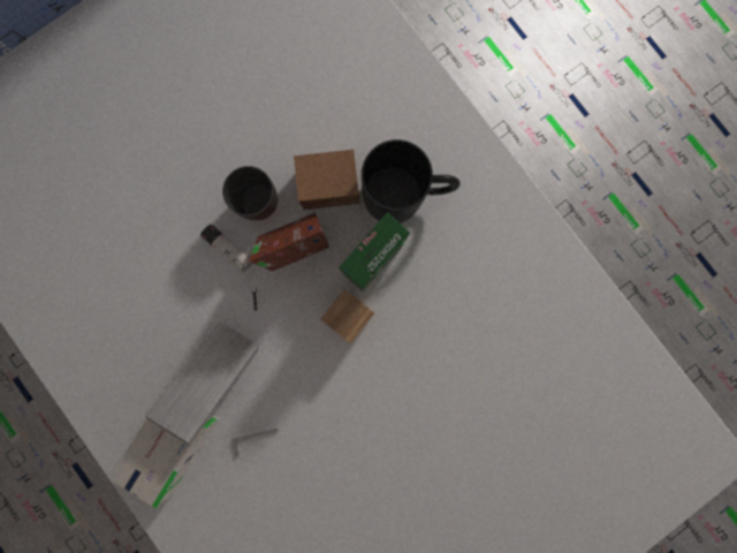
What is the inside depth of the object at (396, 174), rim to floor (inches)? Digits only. 3.6
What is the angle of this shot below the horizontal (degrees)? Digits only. 86
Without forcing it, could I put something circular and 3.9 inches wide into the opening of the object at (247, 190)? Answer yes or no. no
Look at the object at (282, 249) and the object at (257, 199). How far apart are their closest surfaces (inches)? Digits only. 0.6
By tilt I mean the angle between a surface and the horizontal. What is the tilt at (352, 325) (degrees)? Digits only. 0
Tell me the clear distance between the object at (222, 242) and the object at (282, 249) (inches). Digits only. 0.6
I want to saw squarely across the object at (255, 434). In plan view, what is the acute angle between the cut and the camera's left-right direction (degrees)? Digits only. 74
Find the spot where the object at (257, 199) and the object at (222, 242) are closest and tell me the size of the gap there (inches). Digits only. 1.3
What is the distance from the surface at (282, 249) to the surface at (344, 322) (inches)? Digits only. 4.7
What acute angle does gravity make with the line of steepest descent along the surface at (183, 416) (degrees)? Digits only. 62
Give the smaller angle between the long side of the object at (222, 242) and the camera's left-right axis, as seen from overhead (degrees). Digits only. 42
